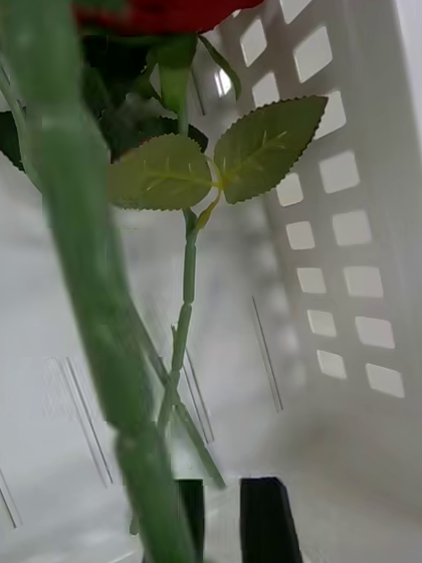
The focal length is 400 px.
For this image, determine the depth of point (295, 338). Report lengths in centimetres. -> 23.7
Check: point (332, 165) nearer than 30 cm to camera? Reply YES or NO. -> YES.
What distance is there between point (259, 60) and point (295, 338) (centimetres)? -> 15.2
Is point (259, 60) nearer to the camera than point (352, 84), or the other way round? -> point (352, 84)
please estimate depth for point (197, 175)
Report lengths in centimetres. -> 16.3
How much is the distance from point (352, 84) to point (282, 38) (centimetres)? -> 4.7
